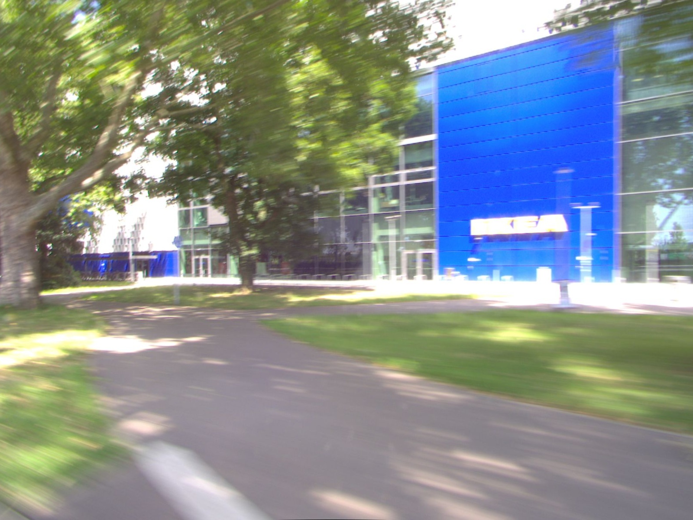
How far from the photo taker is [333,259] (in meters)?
36.1

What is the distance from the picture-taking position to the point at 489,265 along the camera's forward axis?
2955cm

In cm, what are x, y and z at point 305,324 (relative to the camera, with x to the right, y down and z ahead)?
(-109, 164, 1113)

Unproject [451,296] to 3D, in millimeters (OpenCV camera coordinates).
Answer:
(4909, 1669, 20204)

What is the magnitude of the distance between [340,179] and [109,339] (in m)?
9.52

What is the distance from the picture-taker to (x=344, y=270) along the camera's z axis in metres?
35.5

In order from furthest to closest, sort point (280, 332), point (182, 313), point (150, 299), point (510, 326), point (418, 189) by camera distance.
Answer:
point (418, 189) → point (150, 299) → point (182, 313) → point (280, 332) → point (510, 326)

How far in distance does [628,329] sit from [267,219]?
70.1 feet

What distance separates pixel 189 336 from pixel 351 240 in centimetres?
2572

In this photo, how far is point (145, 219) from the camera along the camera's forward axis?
48776 millimetres

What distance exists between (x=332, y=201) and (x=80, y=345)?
10018 mm

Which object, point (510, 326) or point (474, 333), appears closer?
point (474, 333)

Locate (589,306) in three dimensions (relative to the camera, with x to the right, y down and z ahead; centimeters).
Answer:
(941, 174, 1685)

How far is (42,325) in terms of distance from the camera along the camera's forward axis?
35.6 feet

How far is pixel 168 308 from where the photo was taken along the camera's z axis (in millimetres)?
17332

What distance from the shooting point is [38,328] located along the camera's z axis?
34.2 ft

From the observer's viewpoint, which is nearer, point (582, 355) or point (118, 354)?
point (582, 355)

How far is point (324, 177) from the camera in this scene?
15.3 meters

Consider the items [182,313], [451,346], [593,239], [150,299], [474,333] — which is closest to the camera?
[451,346]

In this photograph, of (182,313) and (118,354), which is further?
(182,313)

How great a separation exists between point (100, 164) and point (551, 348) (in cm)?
1256

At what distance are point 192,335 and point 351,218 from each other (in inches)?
1023

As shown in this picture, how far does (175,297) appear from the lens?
23812 mm
